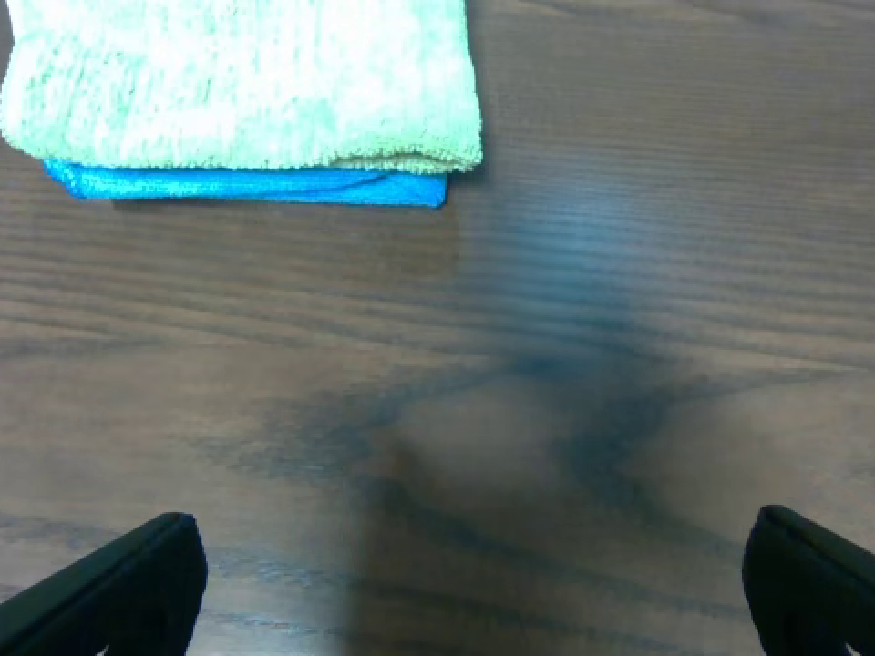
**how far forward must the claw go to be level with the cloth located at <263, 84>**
0.154 metres.

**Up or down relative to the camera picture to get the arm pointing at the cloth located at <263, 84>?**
Up.

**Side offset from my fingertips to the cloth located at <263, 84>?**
0.070 metres left.

